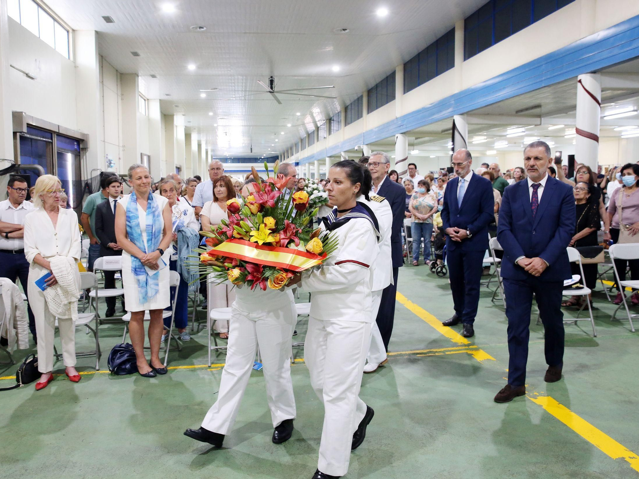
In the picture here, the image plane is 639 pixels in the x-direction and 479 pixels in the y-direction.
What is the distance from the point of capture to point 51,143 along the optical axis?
34.9 feet

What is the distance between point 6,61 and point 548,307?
934cm

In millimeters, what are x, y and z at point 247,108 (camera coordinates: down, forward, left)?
(-6666, 23408, 3662)

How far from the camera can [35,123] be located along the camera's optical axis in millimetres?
9370

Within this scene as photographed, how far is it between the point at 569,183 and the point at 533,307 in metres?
2.51

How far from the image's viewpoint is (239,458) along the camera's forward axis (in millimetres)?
2567

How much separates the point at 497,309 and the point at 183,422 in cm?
417

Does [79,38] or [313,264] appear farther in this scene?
[79,38]

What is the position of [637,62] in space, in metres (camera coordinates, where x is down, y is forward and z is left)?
(-3.13, 8.08, -5.63)

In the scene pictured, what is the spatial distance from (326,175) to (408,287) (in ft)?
92.9

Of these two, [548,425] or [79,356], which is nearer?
[548,425]

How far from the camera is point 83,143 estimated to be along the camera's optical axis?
40.7ft

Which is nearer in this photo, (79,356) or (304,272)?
(304,272)

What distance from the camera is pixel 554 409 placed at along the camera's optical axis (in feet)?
10.2

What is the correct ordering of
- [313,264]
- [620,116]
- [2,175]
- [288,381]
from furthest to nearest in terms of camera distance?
[620,116] → [2,175] → [288,381] → [313,264]

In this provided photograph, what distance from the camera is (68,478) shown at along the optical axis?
240 centimetres

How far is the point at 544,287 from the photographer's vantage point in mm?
3233

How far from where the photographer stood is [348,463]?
2.22 meters

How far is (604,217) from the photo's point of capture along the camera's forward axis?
20.5ft

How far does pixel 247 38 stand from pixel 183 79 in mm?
5586

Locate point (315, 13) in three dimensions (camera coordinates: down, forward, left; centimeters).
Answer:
(-538, 1090, 8)

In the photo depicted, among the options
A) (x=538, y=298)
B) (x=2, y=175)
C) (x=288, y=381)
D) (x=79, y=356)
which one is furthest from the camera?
(x=2, y=175)

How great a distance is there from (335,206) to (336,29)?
1105 centimetres
